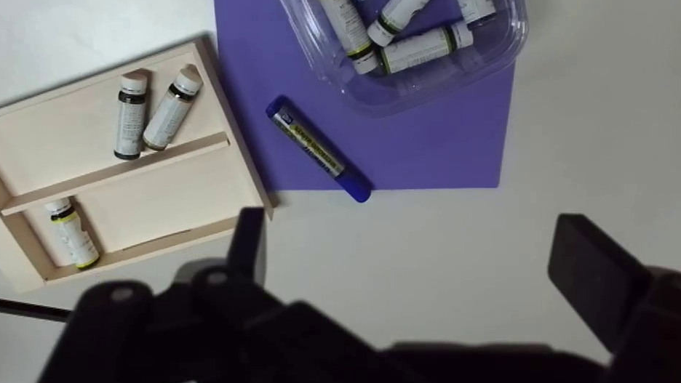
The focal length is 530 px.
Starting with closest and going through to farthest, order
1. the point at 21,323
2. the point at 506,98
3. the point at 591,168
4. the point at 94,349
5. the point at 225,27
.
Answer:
the point at 94,349 → the point at 225,27 → the point at 506,98 → the point at 591,168 → the point at 21,323

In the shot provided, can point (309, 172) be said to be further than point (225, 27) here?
Yes

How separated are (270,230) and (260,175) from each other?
63 millimetres

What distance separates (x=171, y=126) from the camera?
18.51 inches

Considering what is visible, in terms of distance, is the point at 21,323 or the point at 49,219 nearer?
the point at 49,219

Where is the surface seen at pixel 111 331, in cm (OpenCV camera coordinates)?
(-4.1, 2.5, 9.6)

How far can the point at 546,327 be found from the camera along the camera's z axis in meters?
0.609

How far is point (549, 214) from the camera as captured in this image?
544 millimetres

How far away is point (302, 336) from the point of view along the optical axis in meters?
0.091

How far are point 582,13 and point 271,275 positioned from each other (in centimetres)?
38.3

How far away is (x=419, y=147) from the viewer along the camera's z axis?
505 millimetres

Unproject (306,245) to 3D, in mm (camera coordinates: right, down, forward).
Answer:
(-35, 55, 552)

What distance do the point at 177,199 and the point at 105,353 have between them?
1.476 ft

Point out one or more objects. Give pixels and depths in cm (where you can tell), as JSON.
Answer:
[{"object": "blue marker", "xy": [321, 150], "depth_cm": 48.4}, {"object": "divider", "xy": [116, 175], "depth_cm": 48.7}, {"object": "yellow-banded vial", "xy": [74, 237], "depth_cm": 51.6}, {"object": "purple mat", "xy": [447, 152], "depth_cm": 50.8}, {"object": "light-wood tray", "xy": [54, 130], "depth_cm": 48.7}, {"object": "clear plastic tub", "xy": [377, 97]}]

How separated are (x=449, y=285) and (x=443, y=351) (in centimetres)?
49.6

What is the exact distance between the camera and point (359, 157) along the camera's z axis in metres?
0.507

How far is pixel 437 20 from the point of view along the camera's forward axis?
44.8 cm

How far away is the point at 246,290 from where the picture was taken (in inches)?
4.41
